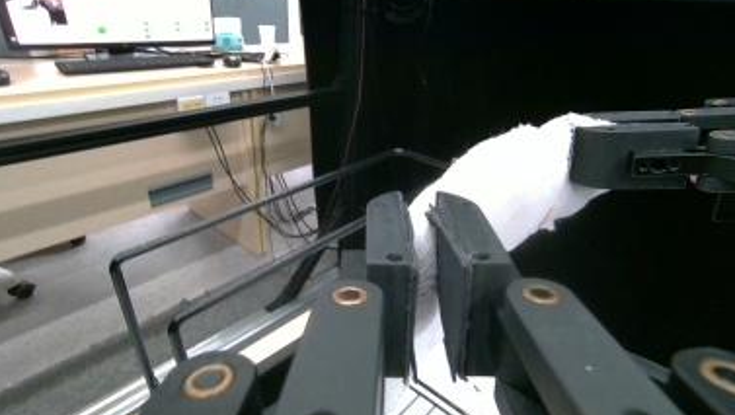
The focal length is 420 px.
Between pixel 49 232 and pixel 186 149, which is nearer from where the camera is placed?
pixel 49 232

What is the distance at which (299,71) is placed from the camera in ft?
5.010

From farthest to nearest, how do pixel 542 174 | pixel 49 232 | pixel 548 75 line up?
pixel 49 232, pixel 548 75, pixel 542 174

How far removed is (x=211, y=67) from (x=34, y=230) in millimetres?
701

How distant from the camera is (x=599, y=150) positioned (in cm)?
15.8

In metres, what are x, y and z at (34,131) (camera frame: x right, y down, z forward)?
(-0.808, -0.185, 1.032)

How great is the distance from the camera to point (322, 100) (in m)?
1.265

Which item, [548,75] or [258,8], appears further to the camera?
[258,8]

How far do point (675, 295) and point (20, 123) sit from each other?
1.567m

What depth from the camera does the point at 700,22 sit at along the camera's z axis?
2.671ft

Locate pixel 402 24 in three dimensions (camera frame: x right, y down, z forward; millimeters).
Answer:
(110, -568, 1302)

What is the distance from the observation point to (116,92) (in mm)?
1134

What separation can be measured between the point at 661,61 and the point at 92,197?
4.855ft

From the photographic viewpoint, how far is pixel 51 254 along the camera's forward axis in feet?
5.539

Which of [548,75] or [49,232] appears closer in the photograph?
[548,75]

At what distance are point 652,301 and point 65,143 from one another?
1306 millimetres

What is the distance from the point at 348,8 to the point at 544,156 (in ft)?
3.984

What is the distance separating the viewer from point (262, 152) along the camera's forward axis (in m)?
1.556

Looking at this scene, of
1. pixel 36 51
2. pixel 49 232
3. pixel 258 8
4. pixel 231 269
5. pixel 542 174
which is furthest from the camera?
pixel 258 8

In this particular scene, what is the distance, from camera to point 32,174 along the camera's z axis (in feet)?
3.590

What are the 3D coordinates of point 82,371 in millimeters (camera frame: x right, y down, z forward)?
(-801, 462, 1201)

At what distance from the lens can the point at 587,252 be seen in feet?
3.438

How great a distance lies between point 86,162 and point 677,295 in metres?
1.528
